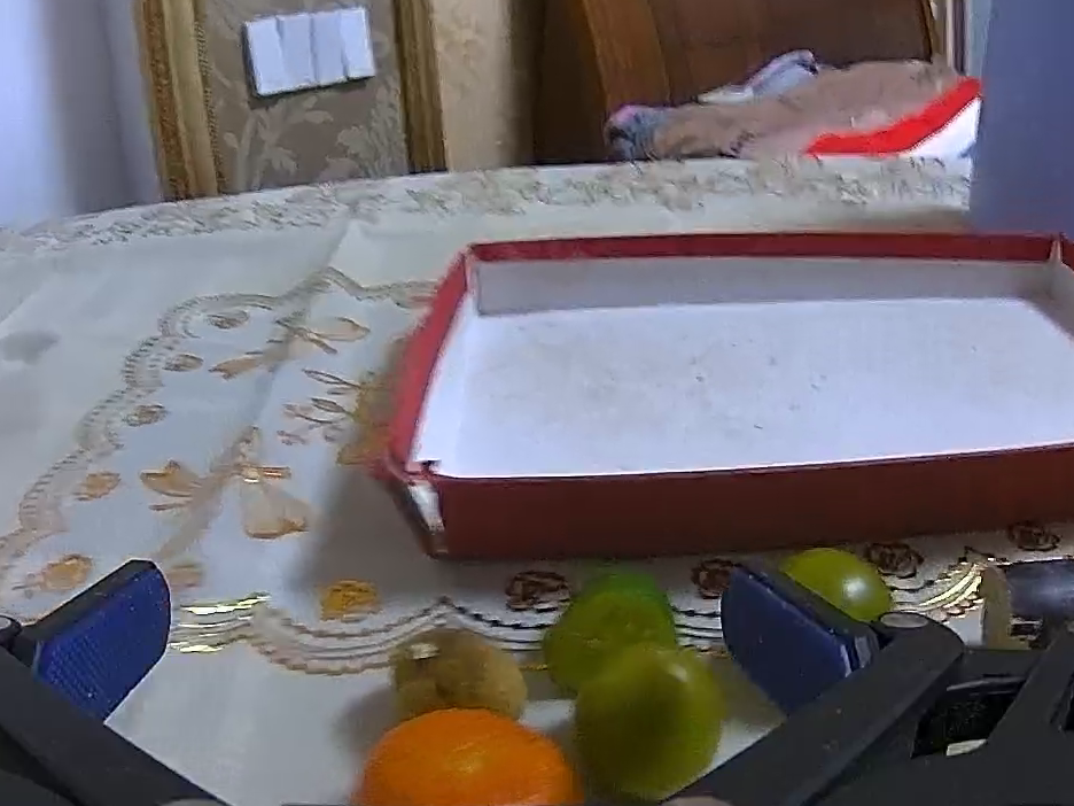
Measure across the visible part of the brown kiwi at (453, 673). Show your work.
Actual size ≈ 2.9 cm
Endpoints: (391, 674), (521, 673)
Size in pixels = √((521 − 391)² + (674 − 673)²) = 130 px
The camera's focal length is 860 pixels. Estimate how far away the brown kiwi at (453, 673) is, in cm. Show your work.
Depth = focal length × actual size ÷ size in pixels = 860 × 2.9 ÷ 130 = 19.2 cm
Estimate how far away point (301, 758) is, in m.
0.18
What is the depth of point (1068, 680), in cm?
7.0
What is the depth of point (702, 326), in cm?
37.3
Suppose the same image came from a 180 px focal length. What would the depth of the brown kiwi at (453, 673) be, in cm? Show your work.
Depth = focal length × actual size ÷ size in pixels = 180 × 2.9 ÷ 130 = 4.0 cm
